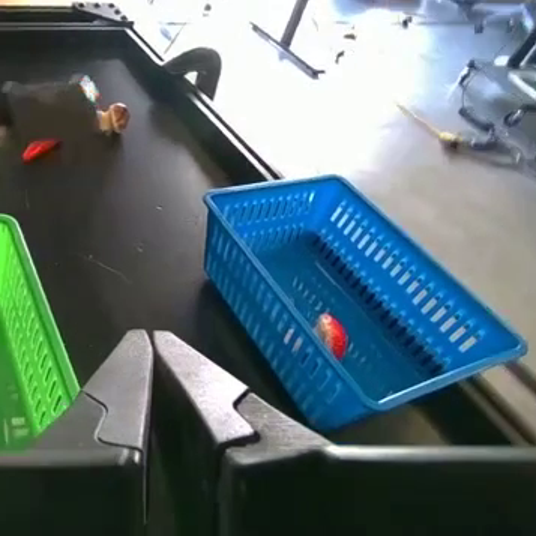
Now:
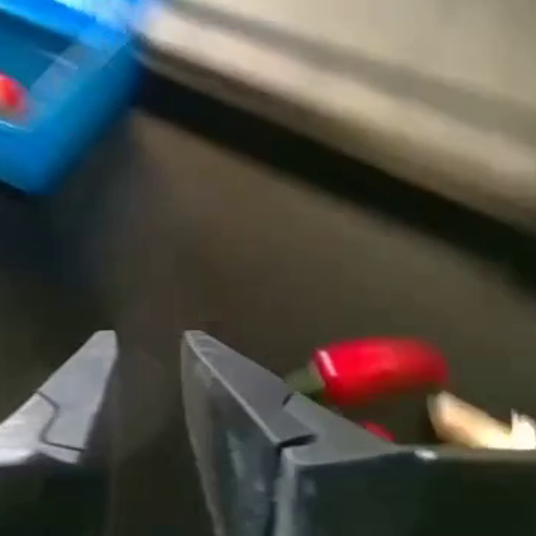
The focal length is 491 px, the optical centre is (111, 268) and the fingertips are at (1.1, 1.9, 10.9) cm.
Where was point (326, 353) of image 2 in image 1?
out of view
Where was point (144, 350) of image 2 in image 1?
out of view
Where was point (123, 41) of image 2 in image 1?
[463, 376]
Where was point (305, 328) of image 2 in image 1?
out of view
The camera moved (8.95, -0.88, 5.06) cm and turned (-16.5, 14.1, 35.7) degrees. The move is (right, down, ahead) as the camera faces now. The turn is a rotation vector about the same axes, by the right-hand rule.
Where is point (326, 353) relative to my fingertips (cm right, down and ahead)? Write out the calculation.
Match in image 1: out of view, so can't triangulate
Estimated depth ≈ 18.7 cm
Right of the camera = (x - centre x) · depth / focal length = (326 - 111) · 18.7 / 491 = 8.2 cm
Down from the camera = (y - centre y) · depth / focal length = (353 - 268) · 18.7 / 491 = 3.2 cm
From the fingertips = (right, down, depth) - fingertips = (8.2, 3.2, 18.7) - (1.1, 1.9, 10.9) = (7.1, 1.3, 7.8) cm
If I closed now, would that point be between the fingertips? no
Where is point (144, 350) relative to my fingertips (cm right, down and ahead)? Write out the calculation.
Match in image 1: out of view, so can't triangulate
Estimated depth ≈ 20.0 cm
Right of the camera = (x - centre x) · depth / focal length = (144 - 111) · 20.0 / 491 = 1.3 cm
Down from the camera = (y - centre y) · depth / focal length = (350 - 268) · 20.0 / 491 = 3.3 cm
From the fingertips = (right, down, depth) - fingertips = (1.3, 3.3, 20.0) - (1.1, 1.9, 10.9) = (0.2, 1.4, 9.1) cm
If I closed now, would that point be between the fingertips? no
